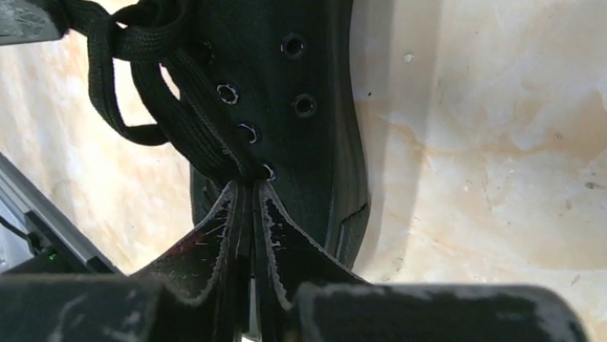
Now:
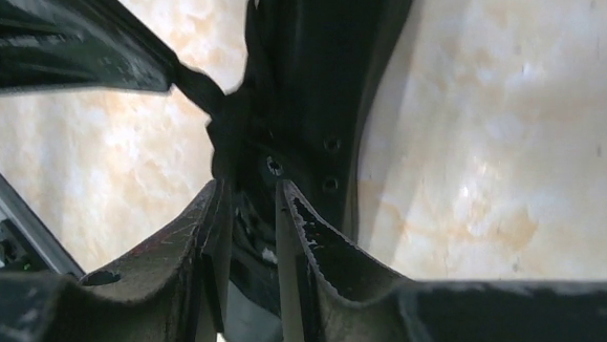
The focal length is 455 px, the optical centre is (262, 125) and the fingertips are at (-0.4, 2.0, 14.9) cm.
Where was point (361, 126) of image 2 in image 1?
[342, 25]
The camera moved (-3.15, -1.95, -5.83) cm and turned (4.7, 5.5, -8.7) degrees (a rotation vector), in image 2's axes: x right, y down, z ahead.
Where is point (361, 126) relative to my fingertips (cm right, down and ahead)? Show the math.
Same point in image 1: (342, 25)
Lens distortion: small
Without the rotation = (342, 25) rotated by (-4.7, -5.5, 8.7) degrees = (308, 74)
Parallax in x = 308 − 361 = -53 px
Pixels from centre = 308 − 262 = 46 px
Depth = (focal length × move right − pixels from centre × move ahead) ÷ parallax = (455 × (-3.15) − 46 × (-5.83)) ÷ (-53) = (-1433.25 − (-268.18)) ÷ (-53) = -1165.07 ÷ (-53) = 22.0 cm
Right of the camera = (x − centre x) × depth ÷ focal length = (361 − 262) × 22.0 ÷ 455 = 4.8 cm
Down from the camera = (y − centre y) × depth ÷ focal length = (126 − 125) × 22.0 ÷ 455 = 0.0 cm
From the fingertips = (right, down, depth) − fingertips = (4.8, 0.0, 22.0) − (-0.4, 2.0, 14.9) = (5.2, -2.0, 7.1) cm
Would the fingertips close on that exact spot? no
